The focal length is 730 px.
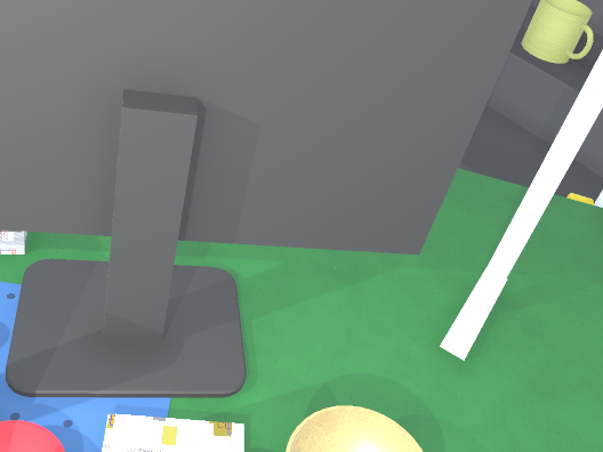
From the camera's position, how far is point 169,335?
28.67 inches

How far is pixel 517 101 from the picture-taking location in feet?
5.24

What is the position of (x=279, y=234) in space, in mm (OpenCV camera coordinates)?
(-21, 8, 676)

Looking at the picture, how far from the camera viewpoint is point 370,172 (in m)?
0.64

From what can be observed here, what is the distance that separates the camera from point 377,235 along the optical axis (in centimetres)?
69.7

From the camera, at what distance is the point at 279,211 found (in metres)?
0.66

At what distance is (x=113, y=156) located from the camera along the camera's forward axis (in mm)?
591

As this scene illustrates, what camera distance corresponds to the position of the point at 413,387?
761mm

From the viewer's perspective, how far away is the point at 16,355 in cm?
67.2

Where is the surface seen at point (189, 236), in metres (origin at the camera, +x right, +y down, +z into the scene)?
(-0.102, 0.010, 0.661)

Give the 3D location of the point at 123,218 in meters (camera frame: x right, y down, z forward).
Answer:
(-0.146, -0.006, 0.601)

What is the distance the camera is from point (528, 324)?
874 mm
